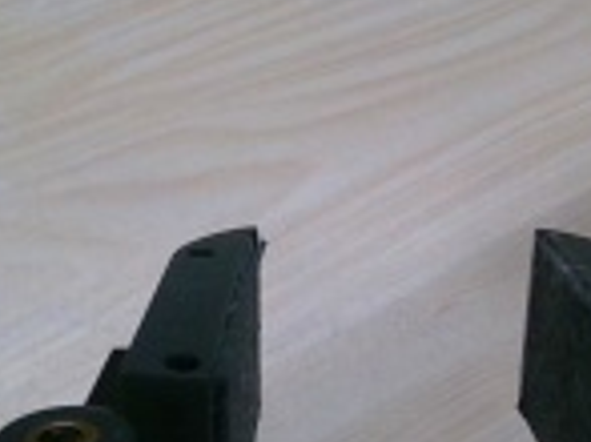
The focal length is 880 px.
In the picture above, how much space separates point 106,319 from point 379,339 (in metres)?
0.069

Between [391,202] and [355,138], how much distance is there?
0.084 feet

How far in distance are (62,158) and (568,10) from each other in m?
0.186

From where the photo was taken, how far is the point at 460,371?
22.0 cm

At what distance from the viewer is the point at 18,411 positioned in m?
0.201

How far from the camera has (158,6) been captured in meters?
0.292

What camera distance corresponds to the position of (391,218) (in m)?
0.248

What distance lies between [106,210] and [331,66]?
3.53 inches

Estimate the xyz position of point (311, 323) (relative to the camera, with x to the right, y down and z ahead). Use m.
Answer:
(0.004, 0.027, 0.224)

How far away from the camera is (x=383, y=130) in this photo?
26.9cm

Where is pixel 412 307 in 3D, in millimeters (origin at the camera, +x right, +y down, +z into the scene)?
(31, 23, 230)

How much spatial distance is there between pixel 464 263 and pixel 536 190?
0.125 feet

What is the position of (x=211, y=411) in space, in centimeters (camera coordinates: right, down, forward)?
(-0.8, 1.8, 8.0)

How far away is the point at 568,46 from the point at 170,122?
0.464ft

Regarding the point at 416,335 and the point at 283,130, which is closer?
the point at 416,335

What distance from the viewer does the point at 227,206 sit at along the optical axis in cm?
24.4

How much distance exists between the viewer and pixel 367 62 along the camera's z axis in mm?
287

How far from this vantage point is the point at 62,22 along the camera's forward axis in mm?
282

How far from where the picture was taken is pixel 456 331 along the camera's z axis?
22.7 centimetres
